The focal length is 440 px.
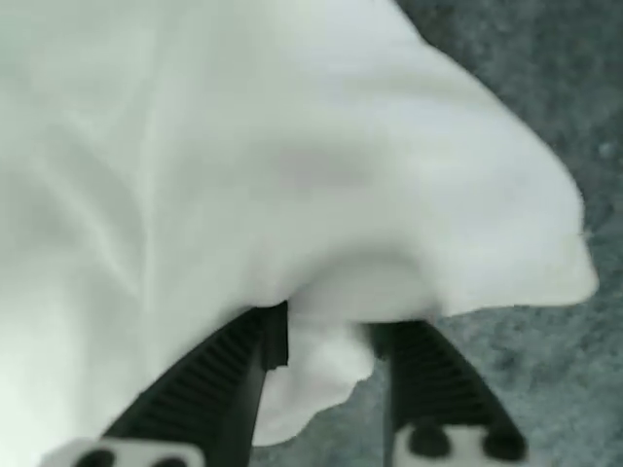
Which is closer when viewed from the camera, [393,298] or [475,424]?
[475,424]

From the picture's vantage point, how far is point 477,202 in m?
0.13

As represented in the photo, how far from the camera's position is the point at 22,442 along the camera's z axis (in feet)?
0.54

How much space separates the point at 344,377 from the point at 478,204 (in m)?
0.07

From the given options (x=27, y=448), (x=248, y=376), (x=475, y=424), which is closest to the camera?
(x=475, y=424)

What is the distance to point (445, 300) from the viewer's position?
0.467ft

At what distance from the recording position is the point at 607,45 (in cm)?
9.9

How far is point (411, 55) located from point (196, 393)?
0.336ft

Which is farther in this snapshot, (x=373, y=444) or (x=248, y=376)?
(x=373, y=444)

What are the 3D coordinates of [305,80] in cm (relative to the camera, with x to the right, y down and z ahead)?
(-0.1, -4.2, 12.0)

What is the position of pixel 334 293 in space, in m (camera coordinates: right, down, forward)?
(0.008, 0.019, 0.143)

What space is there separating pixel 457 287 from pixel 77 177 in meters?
0.12

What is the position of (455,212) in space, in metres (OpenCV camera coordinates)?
(0.043, -0.006, 0.131)

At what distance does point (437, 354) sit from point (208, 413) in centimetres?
6.1

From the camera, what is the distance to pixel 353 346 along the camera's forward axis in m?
0.15

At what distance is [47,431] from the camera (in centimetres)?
16.4

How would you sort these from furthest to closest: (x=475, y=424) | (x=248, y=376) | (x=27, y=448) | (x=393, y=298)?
(x=27, y=448) → (x=393, y=298) → (x=248, y=376) → (x=475, y=424)

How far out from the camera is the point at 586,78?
0.10 meters

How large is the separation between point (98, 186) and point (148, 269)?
0.03m

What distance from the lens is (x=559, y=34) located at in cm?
9.8

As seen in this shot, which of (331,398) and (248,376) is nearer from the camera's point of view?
(248,376)

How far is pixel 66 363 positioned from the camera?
158 mm

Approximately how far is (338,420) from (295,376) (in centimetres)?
2.0
